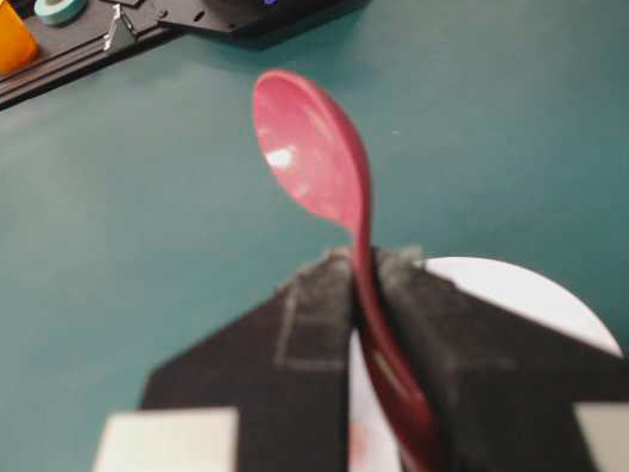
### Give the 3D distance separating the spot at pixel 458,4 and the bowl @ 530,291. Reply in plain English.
It's about 11.5in.

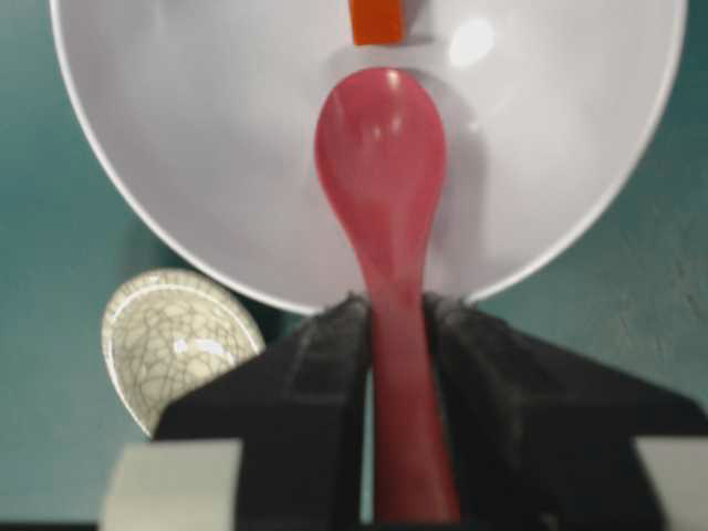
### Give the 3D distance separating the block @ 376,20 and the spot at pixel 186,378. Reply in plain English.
It's about 6.2in.

